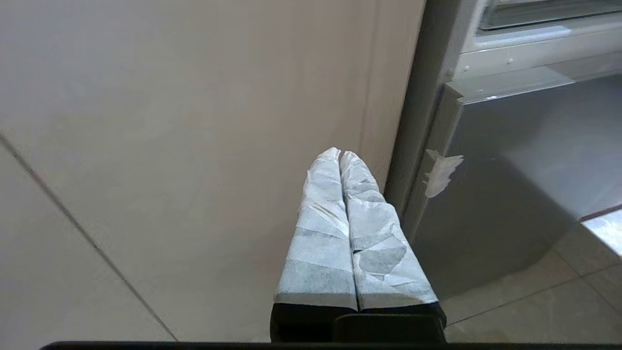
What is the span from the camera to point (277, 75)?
1.305 ft

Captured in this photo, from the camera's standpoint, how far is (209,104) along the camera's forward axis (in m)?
0.396

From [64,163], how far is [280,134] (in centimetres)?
27.1

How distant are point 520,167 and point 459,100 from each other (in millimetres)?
260

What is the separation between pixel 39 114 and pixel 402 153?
1.705 feet

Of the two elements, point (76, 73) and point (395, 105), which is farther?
point (395, 105)

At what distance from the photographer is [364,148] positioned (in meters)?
0.538

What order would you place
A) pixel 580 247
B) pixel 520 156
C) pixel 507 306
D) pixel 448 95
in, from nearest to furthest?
1. pixel 448 95
2. pixel 520 156
3. pixel 507 306
4. pixel 580 247

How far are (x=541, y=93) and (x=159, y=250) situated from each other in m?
0.649

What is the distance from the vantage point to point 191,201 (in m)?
0.494

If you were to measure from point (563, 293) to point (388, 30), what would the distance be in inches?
44.90

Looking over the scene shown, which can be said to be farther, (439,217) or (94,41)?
(439,217)

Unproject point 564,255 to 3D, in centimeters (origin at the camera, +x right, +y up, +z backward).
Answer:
(92.5, -29.1, -116.2)

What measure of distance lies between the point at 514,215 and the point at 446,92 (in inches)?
17.33

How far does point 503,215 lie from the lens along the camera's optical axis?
0.711 meters

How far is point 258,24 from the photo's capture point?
0.350 m

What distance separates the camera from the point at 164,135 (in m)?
0.405

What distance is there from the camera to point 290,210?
586 millimetres

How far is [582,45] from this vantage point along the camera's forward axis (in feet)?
1.721

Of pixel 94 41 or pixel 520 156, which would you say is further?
pixel 520 156

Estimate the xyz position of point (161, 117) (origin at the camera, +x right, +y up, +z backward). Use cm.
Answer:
(-18.4, 7.1, -38.8)

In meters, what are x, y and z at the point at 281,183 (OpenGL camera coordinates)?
(-0.050, -0.010, -0.530)

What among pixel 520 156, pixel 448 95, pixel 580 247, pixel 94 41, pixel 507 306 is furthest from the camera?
pixel 580 247
